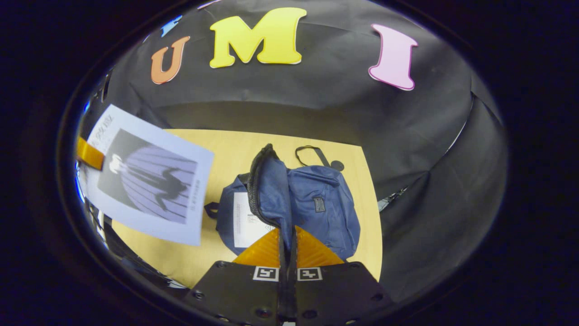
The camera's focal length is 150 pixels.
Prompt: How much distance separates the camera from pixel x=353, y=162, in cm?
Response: Estimated at 59.6 cm.

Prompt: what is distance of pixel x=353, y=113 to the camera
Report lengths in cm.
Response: 46.8 cm from the camera.

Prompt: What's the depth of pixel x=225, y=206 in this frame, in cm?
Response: 39.4 cm, roughly.

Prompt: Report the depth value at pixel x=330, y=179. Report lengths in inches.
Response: Depth: 17.7 in.

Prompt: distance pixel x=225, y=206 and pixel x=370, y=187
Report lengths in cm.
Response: I get 51.8 cm.

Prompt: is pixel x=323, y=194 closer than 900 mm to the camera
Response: yes

